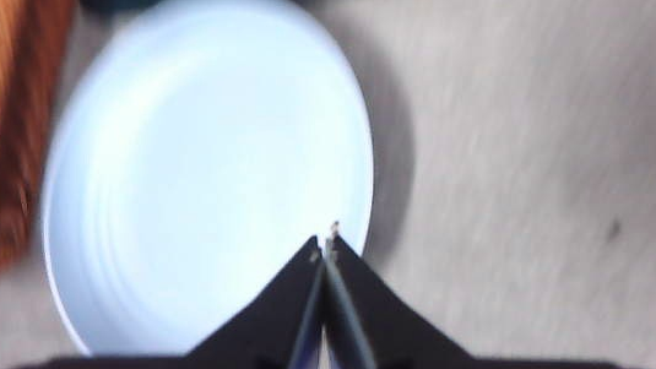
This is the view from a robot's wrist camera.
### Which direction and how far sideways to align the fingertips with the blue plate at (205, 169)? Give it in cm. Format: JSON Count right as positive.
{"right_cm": -6.5}

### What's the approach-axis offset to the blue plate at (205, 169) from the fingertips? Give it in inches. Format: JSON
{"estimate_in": 6.6}

